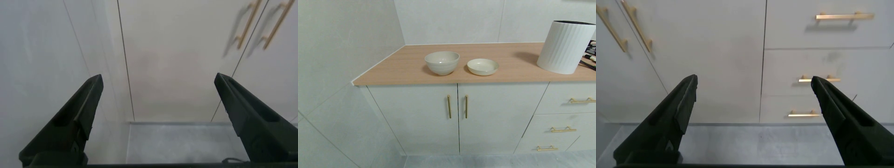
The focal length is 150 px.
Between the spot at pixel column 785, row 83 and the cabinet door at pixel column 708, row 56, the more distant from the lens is the spot at pixel column 785, row 83.
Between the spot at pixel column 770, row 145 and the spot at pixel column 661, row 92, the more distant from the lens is the spot at pixel column 770, row 145.
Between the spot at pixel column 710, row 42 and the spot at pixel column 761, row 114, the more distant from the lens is the spot at pixel column 761, row 114.
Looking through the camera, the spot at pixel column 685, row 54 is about 51 centimeters away.
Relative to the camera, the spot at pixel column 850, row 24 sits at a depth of 44 centimeters.
